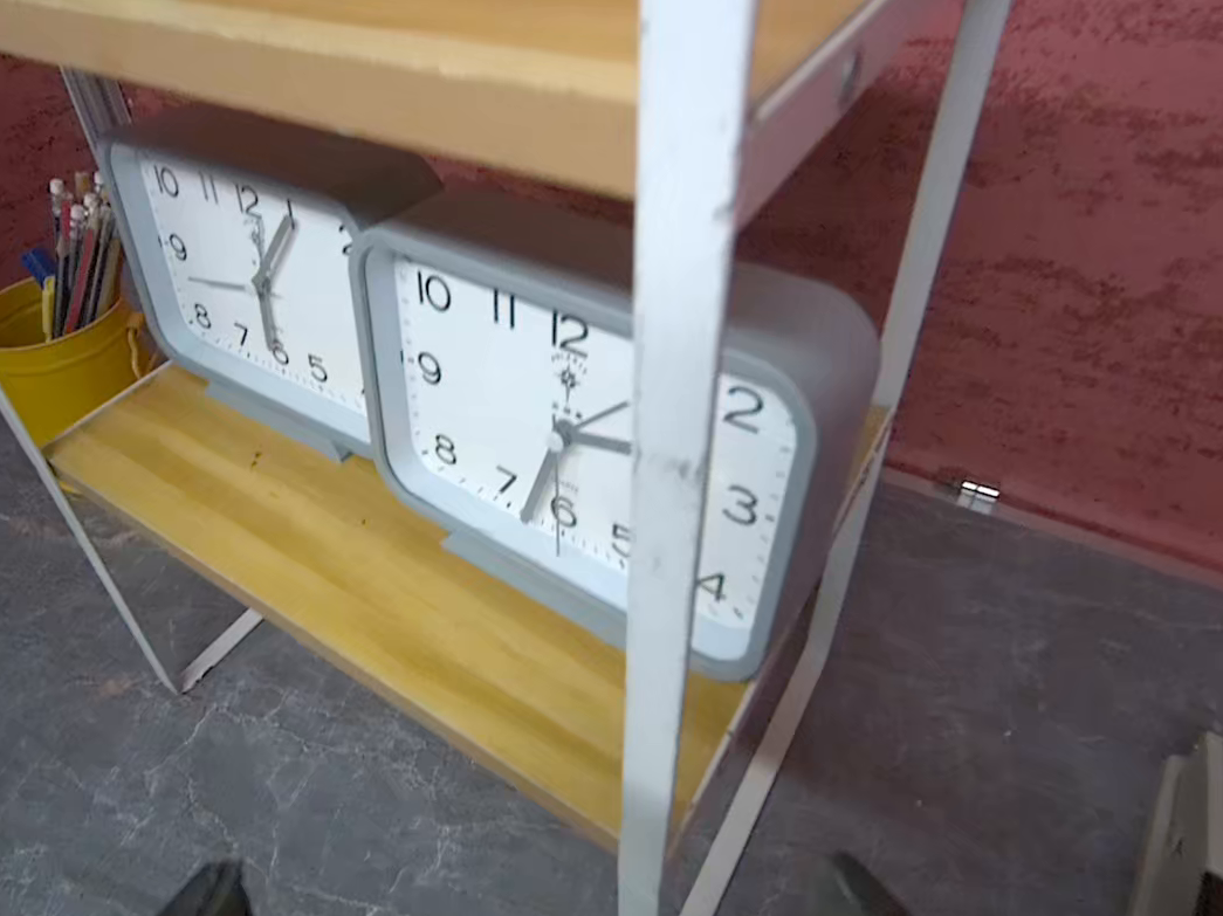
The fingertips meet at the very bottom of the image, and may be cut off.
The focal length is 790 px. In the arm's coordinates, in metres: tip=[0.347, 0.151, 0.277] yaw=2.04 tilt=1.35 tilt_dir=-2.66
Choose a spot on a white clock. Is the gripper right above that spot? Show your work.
White clock: pixel (497, 309)
Spot straight below the gripper: below the image
Gap right in the image ~ -0.009 m
Gap up in the image ~ 0.159 m
Image right, in the arm's axes = (cos(yaw), sin(yaw)) = (cos(2.04), sin(2.04)) = (-0.452, 0.892)
Image up, in the arm's axes = (-sin(yaw), cos(yaw)) = (-0.892, -0.452)
Move = gap right * image right + gap up * image up = -0.009 * (-0.452, 0.892) + 0.159 * (-0.892, -0.452) = (-0.138, -0.080) m
New position = tip + move = (0.347, 0.151) + (-0.138, -0.080) = (0.209, 0.071) m
Length of the move = sqrt((-0.138)**2 + (-0.080)**2) = 0.160 m
Lined up (within 0.02 m)? 0.160 >= 0.02, so no
